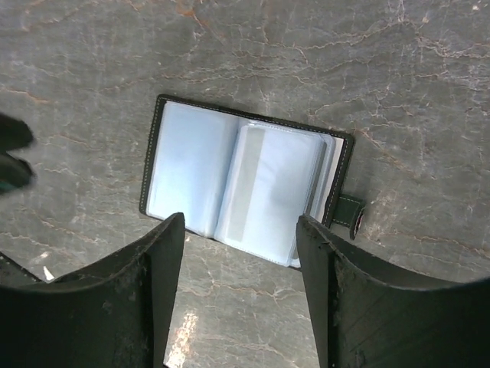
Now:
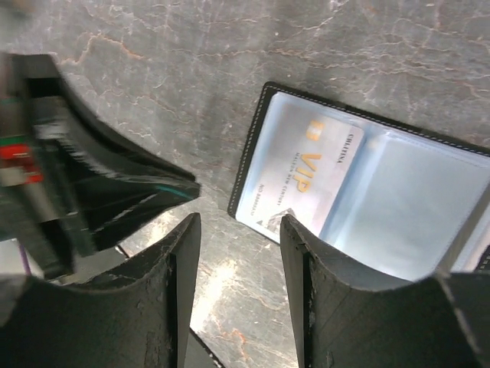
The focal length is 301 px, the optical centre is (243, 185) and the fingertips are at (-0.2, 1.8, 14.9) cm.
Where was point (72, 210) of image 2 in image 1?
out of view
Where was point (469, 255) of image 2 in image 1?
[318, 204]
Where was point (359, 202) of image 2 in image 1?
[239, 177]
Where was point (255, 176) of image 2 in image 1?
[158, 173]
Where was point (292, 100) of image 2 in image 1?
[180, 109]
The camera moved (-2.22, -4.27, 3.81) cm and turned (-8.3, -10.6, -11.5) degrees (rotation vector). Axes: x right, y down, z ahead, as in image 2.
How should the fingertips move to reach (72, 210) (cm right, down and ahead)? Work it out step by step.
Match in image 1: out of view, so can't triangulate
Depth: about 14.4 cm
Right of the camera = (x - centre x) * depth / focal length = (72 - 243) * 14.4 / 301 = -8.2 cm
Down from the camera = (y - centre y) * depth / focal length = (210 - 185) * 14.4 / 301 = 1.2 cm
Offset = (right, down, depth) - fingertips = (-8.2, 1.2, 14.4) - (-0.2, 1.8, 14.9) = (-8.0, -0.6, -0.5) cm
If I closed now, would that point be between the fingertips? no
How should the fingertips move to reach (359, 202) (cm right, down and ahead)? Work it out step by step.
Match in image 1: (239, 177)
Lens distortion: small
Corrected for the turn = (239, 177) rotated by (8.3, 10.6, 11.5) degrees = (301, 138)
Disparity in y = 138 - 202 = -64 px
Pixels from centre = 138 - 185 = -47 px
Depth = (focal length * move down - pixels from centre * move ahead) / disparity = (301 * (-4.27) - (-47) * 3.81) / (-64) = (-1285.27 - (-179.07)) / (-64) = -1106.2 / (-64) = 17.3 cm
Right of the camera = (x - centre x) * depth / focal length = (359 - 243) * 17.3 / 301 = 6.7 cm
Down from the camera = (y - centre y) * depth / focal length = (202 - 185) * 17.3 / 301 = 1.0 cm
Offset = (right, down, depth) - fingertips = (6.7, 1.0, 17.3) - (-0.2, 1.8, 14.9) = (6.9, -0.8, 2.4) cm
If I closed now, would that point be between the fingertips? no
